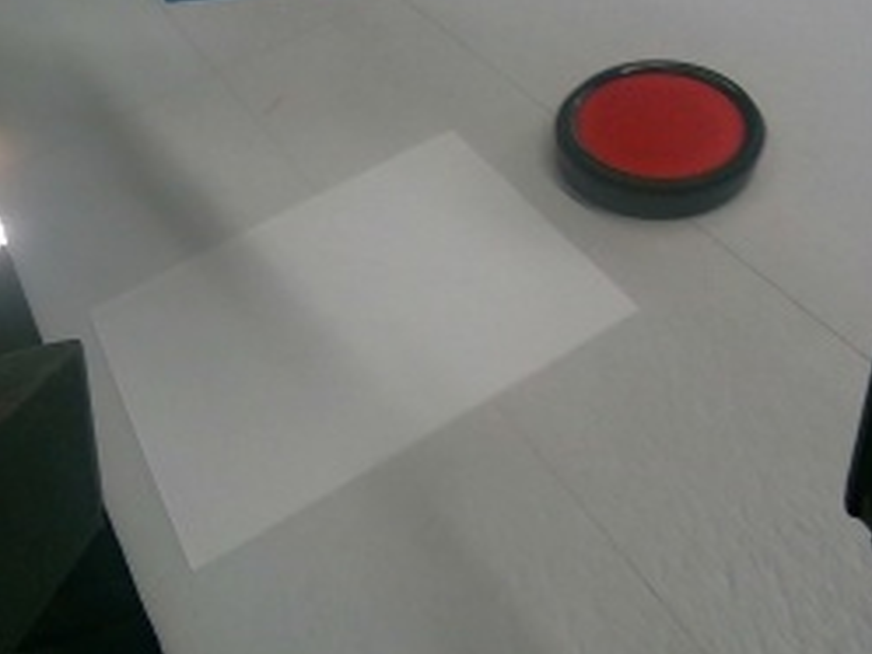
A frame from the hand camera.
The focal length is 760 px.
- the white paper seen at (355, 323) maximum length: 0.145 m
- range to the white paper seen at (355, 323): 0.240 m
